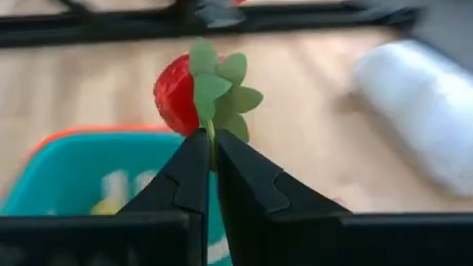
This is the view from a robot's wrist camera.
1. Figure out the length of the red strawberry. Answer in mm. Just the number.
28
